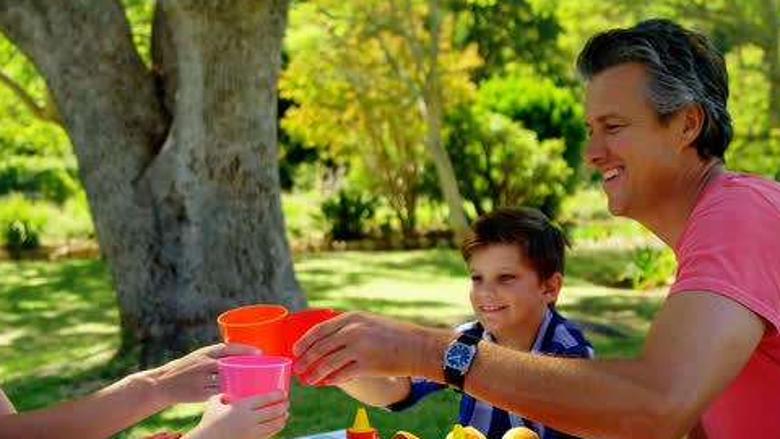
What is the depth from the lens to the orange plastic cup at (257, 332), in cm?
213.9
